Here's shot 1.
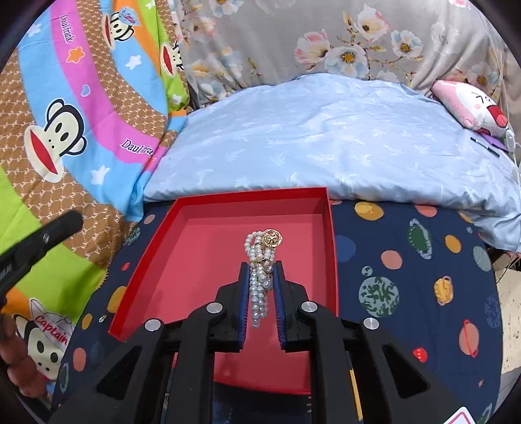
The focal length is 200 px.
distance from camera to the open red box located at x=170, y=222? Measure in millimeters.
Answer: The image puts the open red box located at x=170, y=222 at a depth of 296 millimetres.
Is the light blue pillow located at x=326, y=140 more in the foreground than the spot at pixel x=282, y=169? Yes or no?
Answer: No
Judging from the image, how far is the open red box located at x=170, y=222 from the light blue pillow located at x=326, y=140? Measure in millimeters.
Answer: Between the open red box located at x=170, y=222 and the light blue pillow located at x=326, y=140, the distance is 341 millimetres.
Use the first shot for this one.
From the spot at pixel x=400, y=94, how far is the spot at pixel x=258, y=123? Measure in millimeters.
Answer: As the crow flies, the spot at pixel x=400, y=94 to the spot at pixel x=258, y=123 is 709 millimetres.
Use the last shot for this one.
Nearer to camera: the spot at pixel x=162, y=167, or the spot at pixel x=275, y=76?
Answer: Between the spot at pixel x=162, y=167 and the spot at pixel x=275, y=76, the lens is nearest to the spot at pixel x=162, y=167.
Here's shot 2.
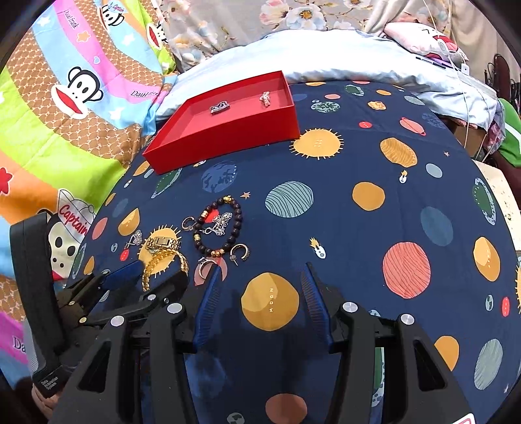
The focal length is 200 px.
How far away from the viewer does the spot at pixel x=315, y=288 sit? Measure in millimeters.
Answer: The distance from the camera to the spot at pixel x=315, y=288 comes out to 94 millimetres.
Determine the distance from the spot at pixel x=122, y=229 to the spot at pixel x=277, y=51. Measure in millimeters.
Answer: Measured in 3D, the distance from the spot at pixel x=122, y=229 to the spot at pixel x=277, y=51 is 837 millimetres.
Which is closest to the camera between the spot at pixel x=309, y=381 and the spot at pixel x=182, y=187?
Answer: Checking the spot at pixel x=309, y=381 against the spot at pixel x=182, y=187, the one with less depth is the spot at pixel x=309, y=381.
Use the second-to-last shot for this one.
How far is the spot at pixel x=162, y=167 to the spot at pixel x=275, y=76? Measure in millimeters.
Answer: Measured point to point, the spot at pixel x=162, y=167 and the spot at pixel x=275, y=76 are 776 millimetres apart.
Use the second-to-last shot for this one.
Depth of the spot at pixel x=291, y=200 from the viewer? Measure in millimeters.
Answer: The camera is separated from the spot at pixel x=291, y=200 by 287 millimetres.
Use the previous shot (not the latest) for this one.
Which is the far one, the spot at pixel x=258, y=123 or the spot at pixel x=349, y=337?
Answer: Looking at the spot at pixel x=258, y=123 and the spot at pixel x=349, y=337, the one further back is the spot at pixel x=258, y=123.
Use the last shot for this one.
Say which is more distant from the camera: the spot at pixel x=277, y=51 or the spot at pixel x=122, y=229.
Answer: Of the spot at pixel x=277, y=51 and the spot at pixel x=122, y=229, the camera is farther from the spot at pixel x=277, y=51.
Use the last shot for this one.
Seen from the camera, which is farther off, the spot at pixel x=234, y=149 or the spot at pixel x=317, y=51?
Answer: Of the spot at pixel x=234, y=149 and the spot at pixel x=317, y=51, the one farther from the camera is the spot at pixel x=317, y=51.
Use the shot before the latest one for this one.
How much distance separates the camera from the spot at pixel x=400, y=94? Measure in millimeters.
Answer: The spot at pixel x=400, y=94 has a depth from the camera of 618 millimetres.
